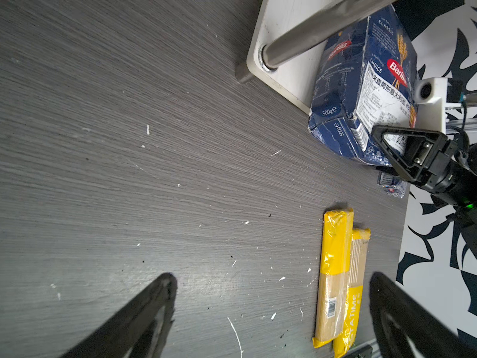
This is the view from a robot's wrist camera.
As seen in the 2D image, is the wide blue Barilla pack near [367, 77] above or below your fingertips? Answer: Above.
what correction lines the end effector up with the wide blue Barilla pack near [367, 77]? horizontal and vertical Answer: Right: 11.6 cm; up: 7.5 cm.
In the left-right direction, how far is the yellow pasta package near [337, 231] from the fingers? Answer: Right: 14.7 cm.
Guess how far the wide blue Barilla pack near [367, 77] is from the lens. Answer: 23.4 cm.
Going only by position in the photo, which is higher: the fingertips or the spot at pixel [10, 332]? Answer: The fingertips.
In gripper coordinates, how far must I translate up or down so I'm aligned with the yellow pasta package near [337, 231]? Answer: Down: 21.1 cm.
